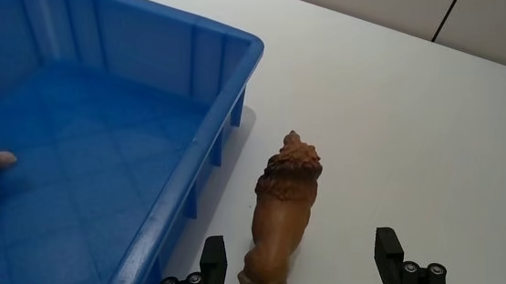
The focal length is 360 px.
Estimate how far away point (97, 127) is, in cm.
25.9
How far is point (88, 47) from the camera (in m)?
0.286
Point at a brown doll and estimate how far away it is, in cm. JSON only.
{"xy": [282, 205], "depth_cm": 18.8}
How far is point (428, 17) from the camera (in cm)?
49.5
